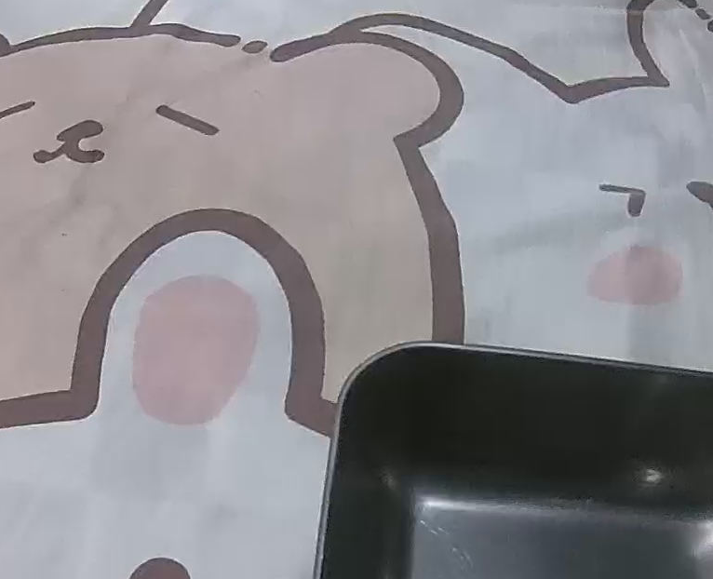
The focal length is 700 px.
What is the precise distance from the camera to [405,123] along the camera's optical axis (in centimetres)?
31.7

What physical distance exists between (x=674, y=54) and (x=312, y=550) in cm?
36.4

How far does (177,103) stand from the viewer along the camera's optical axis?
32.0 cm

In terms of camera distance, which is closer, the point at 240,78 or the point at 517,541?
the point at 517,541

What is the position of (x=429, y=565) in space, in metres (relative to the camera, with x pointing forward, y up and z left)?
(0.168, -0.070, -0.019)

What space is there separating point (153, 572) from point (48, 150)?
8.06 inches

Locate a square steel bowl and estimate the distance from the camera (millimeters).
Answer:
(603, 505), 179 millimeters

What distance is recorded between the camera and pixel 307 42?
35.6 centimetres

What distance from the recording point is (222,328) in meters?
0.244

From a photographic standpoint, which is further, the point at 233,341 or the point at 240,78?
the point at 240,78

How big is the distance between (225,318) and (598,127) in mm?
207

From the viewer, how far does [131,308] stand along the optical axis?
24.7 cm

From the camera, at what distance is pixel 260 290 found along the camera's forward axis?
0.254 meters

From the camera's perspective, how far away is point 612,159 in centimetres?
31.4

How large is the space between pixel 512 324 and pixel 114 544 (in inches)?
6.20

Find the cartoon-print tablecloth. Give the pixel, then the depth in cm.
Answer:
(156, 208), 27.8 cm

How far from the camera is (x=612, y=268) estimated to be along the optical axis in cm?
27.2

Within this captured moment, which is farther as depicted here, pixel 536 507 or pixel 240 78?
pixel 240 78

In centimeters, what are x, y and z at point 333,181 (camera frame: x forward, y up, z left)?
(29.1, 4.6, 0.9)
